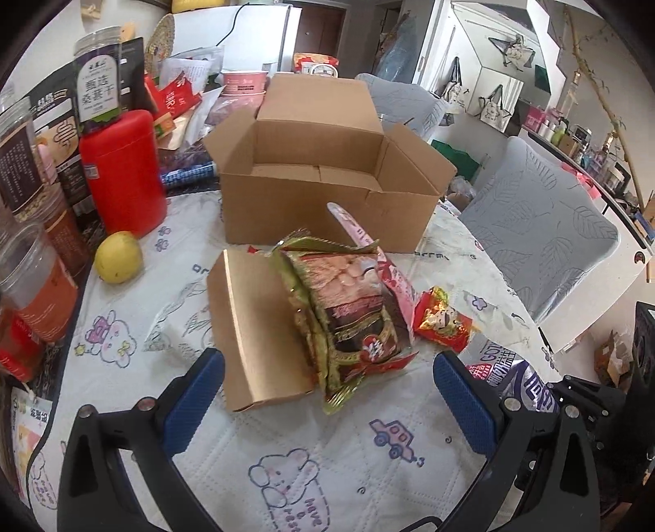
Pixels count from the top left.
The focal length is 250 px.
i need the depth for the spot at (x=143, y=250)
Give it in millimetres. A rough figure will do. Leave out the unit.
243

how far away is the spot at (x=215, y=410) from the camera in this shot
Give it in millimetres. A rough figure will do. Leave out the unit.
156

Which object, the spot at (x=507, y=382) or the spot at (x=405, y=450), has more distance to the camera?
spot at (x=405, y=450)

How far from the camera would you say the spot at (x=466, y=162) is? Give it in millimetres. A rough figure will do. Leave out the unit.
1780

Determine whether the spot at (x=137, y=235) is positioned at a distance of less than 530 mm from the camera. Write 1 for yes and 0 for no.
1

